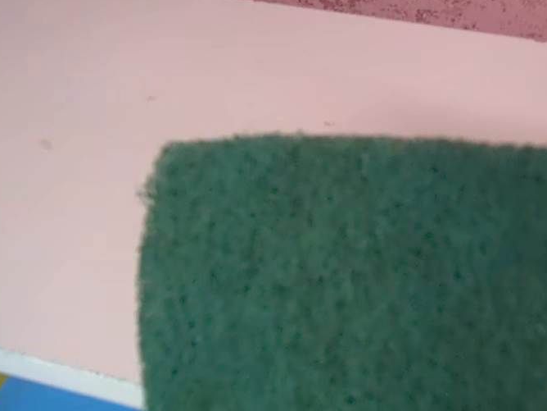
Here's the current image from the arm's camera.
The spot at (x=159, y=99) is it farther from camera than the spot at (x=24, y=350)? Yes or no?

yes

